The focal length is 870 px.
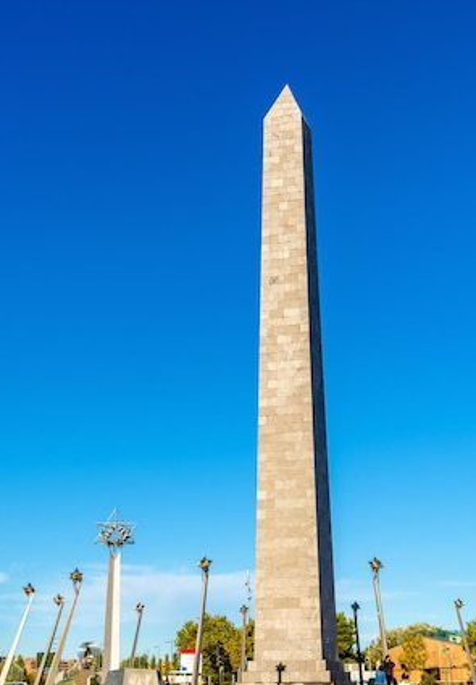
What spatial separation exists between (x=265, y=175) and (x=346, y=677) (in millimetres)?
23309

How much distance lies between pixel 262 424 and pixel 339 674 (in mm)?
10833

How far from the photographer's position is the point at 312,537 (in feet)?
120

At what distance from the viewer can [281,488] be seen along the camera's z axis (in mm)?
37560

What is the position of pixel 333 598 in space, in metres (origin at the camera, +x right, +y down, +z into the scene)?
(4.15, 11.09, 38.18)

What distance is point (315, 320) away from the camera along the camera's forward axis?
4048 cm

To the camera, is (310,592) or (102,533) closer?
(310,592)

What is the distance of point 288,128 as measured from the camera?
42646 millimetres

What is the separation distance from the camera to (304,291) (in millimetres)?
39677

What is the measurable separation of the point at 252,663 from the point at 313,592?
3.75m

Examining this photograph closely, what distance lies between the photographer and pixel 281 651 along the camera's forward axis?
35.8 m

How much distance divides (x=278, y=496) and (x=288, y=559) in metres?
2.63

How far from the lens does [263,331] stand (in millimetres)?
39926

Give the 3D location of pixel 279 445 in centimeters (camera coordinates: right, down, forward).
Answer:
(184, 445, 3810)

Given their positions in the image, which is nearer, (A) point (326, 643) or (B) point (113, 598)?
(A) point (326, 643)

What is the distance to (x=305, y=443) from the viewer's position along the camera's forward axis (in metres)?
37.7

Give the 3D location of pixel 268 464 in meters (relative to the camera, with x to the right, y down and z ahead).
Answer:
(1.35, 5.28, 38.08)

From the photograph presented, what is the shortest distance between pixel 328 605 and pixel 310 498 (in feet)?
14.9

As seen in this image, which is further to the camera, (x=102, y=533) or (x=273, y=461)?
(x=102, y=533)

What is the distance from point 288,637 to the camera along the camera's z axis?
117 ft

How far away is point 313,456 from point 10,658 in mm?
25786
